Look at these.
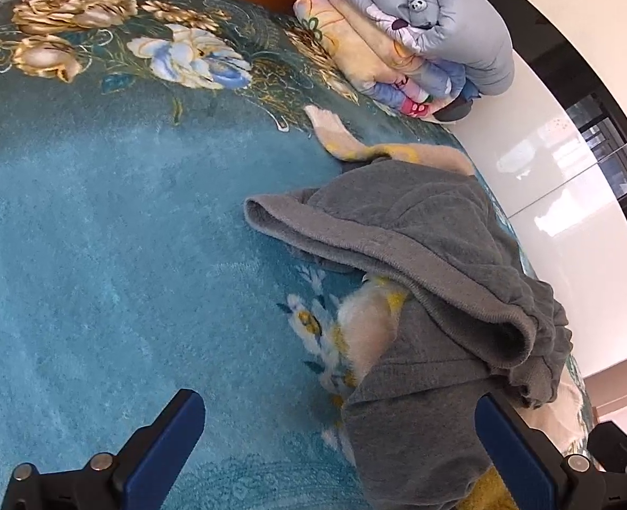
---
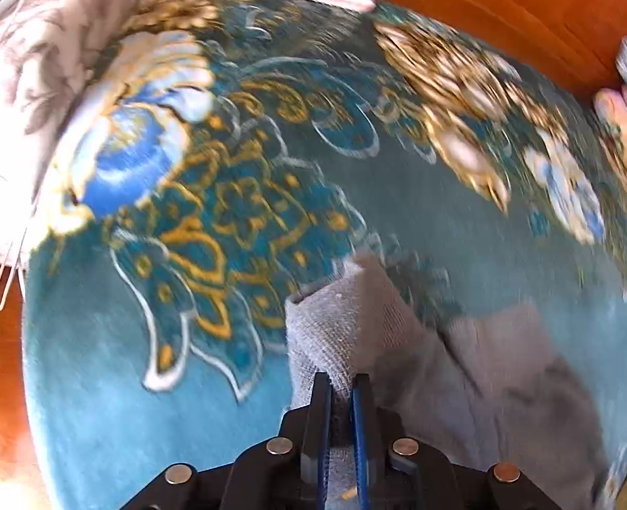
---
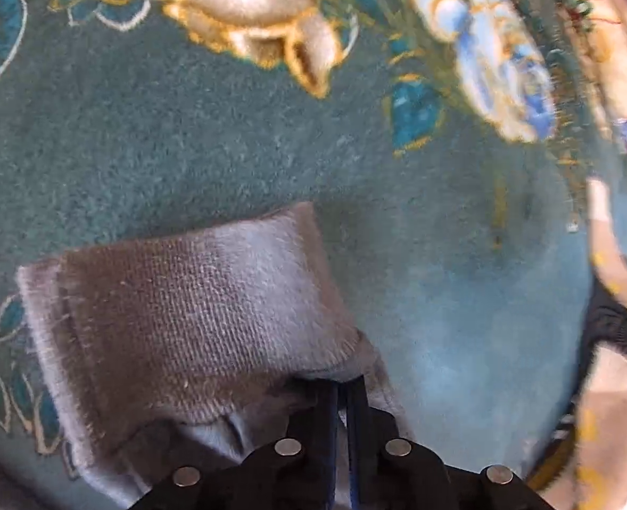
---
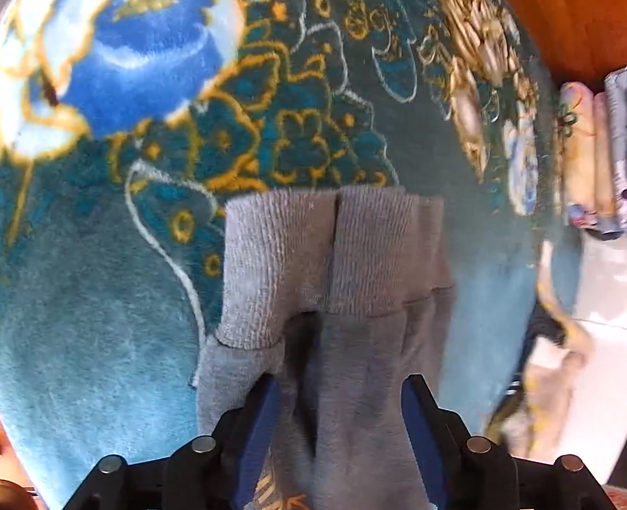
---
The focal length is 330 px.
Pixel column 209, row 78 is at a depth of 11.1 centimeters.
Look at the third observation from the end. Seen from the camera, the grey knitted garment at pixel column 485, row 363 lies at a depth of 18.3 centimeters.
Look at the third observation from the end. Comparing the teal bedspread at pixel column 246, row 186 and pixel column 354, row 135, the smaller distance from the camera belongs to the teal bedspread at pixel column 246, row 186.
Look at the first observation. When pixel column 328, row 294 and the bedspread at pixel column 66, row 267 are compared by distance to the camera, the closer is the bedspread at pixel column 66, row 267.
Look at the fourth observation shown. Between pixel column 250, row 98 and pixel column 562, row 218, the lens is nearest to pixel column 250, row 98.
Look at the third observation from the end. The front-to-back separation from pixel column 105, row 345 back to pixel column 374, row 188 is 9.3 centimeters.
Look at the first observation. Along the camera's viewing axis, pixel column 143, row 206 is 22.5 centimeters out.
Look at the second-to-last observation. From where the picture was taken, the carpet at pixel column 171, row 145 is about 10.3 centimeters away.
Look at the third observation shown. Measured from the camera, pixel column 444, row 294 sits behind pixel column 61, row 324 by 8.4 centimeters.
